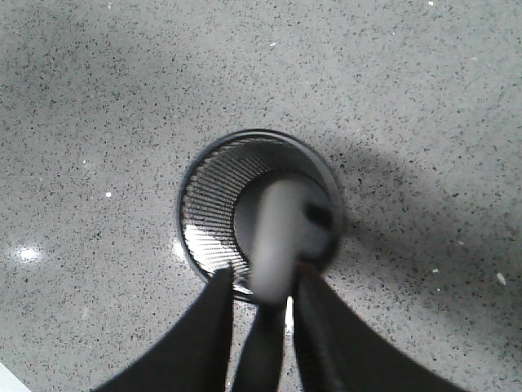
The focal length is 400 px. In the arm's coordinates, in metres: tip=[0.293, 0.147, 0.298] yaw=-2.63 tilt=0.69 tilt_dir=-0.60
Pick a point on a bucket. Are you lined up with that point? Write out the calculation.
Bucket: at (212, 212)
Going straight down, the gripper lands at: (266, 296)
Error right in the picture ≈ -0.077 m
Error up in the picture ≈ 0.050 m
Picture right, in the arm's axes = (cos(yaw), sin(yaw)) = (cos(-2.63), sin(-2.63)) = (-0.872, -0.490)
Picture up, in the arm's axes = (-sin(yaw), cos(yaw)) = (0.490, -0.872)
Move = error right × picture right + error up × picture up = -0.077 × (-0.872, -0.490) + 0.050 × (0.490, -0.872) = (0.092, -0.006) m
Target = tip + move = (0.293, 0.147) + (0.092, -0.006) = (0.385, 0.141) m
Distance to move = √(0.092² + (-0.006)²) = 0.092 m
Lined up (within 0.02 m)? 0.092 ≥ 0.02, so no
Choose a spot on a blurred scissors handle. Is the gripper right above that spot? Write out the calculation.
Blurred scissors handle: at (278, 236)
Going straight down, the gripper lands at: (266, 296)
Error right in the picture ≈ 0.005 m
Error up in the picture ≈ 0.017 m
Picture right, in the arm's axes = (cos(yaw), sin(yaw)) = (cos(-2.63), sin(-2.63)) = (-0.872, -0.490)
Picture up, in the arm's axes = (-sin(yaw), cos(yaw)) = (0.490, -0.872)
Move = error right × picture right + error up × picture up = 0.005 × (-0.872, -0.490) + 0.017 × (0.490, -0.872) = (0.004, -0.017) m
Target = tip + move = (0.293, 0.147) + (0.004, -0.017) = (0.297, 0.130) m
Distance to move = √(0.004² + (-0.017)²) = 0.017 m
Lined up (within 0.02 m)? 0.017 < 0.02, so yes
